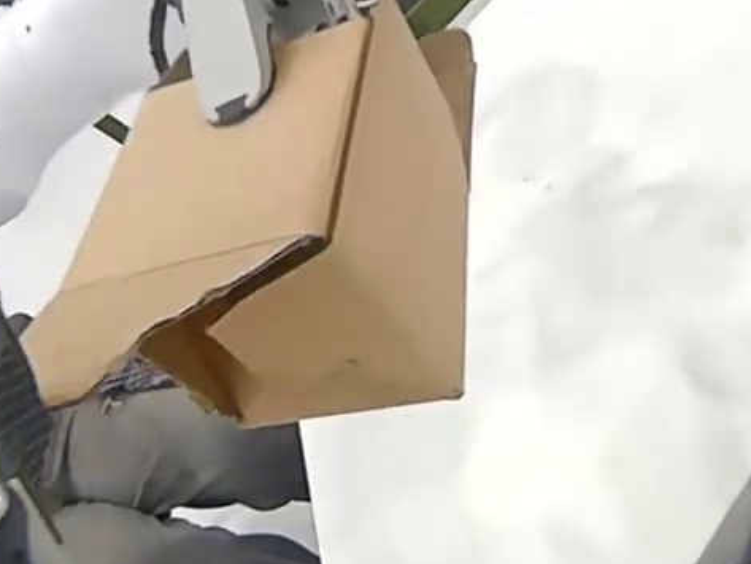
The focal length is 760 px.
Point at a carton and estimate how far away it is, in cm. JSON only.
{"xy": [288, 258], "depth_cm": 17.7}
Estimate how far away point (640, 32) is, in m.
0.484
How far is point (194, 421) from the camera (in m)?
0.850
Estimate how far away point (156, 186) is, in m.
0.203
